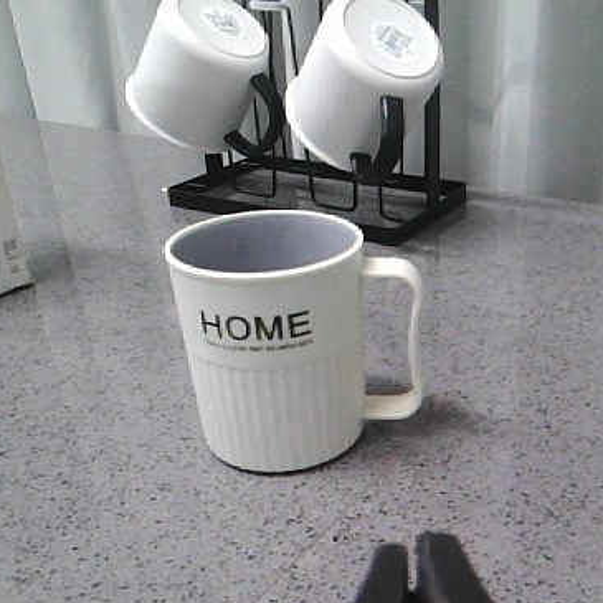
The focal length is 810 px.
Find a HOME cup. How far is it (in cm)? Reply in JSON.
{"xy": [197, 78], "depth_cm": 58.6}
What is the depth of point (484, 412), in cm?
40.5
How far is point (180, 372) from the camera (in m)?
0.45
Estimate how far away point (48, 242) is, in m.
0.63
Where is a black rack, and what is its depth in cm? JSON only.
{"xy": [395, 207], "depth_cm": 68.2}
